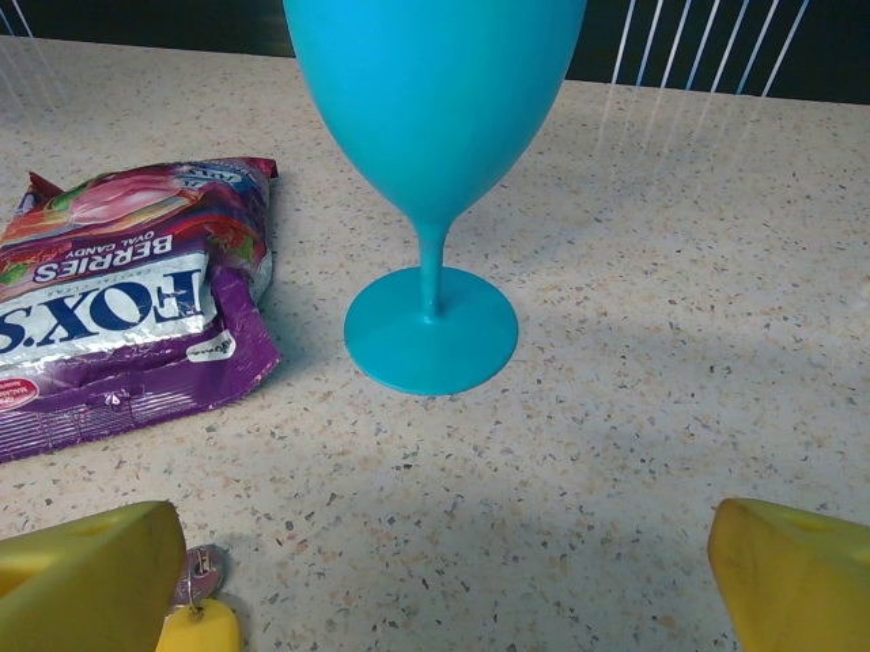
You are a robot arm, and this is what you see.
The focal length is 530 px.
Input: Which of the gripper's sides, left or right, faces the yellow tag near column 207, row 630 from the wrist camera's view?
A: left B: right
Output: A: left
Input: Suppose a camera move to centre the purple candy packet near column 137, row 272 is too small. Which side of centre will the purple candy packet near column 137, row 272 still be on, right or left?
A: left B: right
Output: A: left
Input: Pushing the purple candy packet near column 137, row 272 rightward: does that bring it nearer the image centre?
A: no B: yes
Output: B: yes
